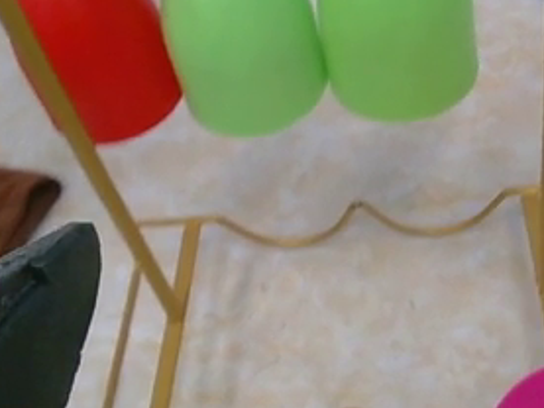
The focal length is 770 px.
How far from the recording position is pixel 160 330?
0.551 meters

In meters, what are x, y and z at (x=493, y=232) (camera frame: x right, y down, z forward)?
(0.157, 0.020, 0.536)

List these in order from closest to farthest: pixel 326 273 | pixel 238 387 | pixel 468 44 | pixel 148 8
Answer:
pixel 468 44, pixel 148 8, pixel 238 387, pixel 326 273

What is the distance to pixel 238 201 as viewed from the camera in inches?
23.96

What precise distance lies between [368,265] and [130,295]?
17.3 centimetres

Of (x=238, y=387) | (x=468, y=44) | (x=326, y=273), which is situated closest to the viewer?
(x=468, y=44)

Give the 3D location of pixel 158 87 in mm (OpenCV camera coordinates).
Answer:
(-61, -63, 420)

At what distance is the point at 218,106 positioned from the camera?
0.396 meters

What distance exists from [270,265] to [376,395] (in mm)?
127

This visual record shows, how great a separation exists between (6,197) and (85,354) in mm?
167

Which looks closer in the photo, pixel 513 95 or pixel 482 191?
pixel 482 191

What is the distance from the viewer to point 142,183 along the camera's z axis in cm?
64.4

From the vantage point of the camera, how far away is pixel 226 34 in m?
0.361

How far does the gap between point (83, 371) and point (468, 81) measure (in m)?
0.329

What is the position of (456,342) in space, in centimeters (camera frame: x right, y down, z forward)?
(11.9, 8.9, 49.3)

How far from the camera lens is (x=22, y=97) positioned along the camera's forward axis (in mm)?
752

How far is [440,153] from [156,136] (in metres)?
0.247

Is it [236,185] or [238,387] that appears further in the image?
[236,185]

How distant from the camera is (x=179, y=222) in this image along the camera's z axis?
1.788 ft

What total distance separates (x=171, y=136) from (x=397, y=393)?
1.008ft

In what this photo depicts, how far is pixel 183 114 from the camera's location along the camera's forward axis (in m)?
0.685

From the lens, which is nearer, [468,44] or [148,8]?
[468,44]

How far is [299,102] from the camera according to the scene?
0.402 m
